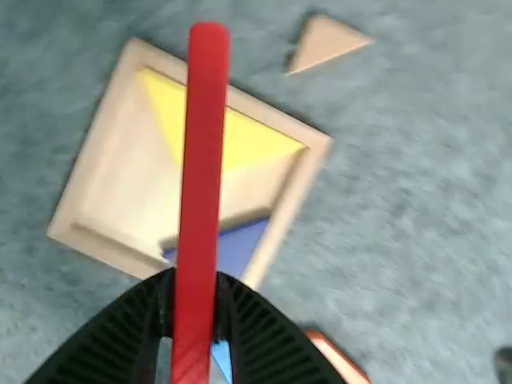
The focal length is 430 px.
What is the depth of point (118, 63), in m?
0.234
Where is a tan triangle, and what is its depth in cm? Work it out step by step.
Pixel: (326, 43)
Opposite edges: (312, 16), (330, 59)
Size in pixels = √((330 − 312)² + (59 − 16)²) = 47 px
True size ≈ 2.4 cm
Distance = focal length × true size / size in pixels = 430 × 2.4 / 47 = 22.0 cm
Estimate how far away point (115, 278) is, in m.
0.257
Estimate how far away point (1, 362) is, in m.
0.265
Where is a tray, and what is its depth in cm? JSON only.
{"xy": [96, 202], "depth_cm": 24.6}
